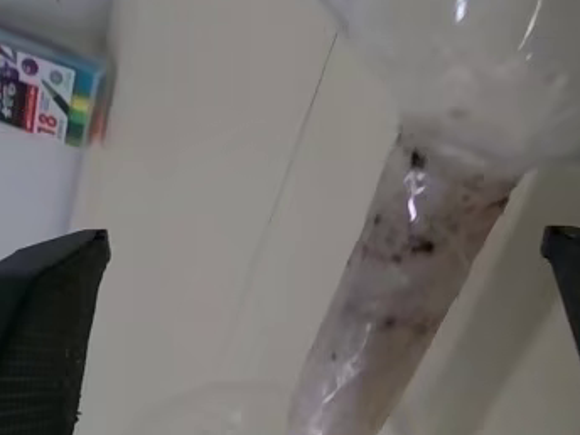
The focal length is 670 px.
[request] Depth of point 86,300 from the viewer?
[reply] The estimated depth of point 86,300 from the camera is 9.3 centimetres.
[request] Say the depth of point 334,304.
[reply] The photo places point 334,304 at a depth of 10.9 centimetres.
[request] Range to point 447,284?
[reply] Point 447,284 is at a depth of 9.6 centimetres.
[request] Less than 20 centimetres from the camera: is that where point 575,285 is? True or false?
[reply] true
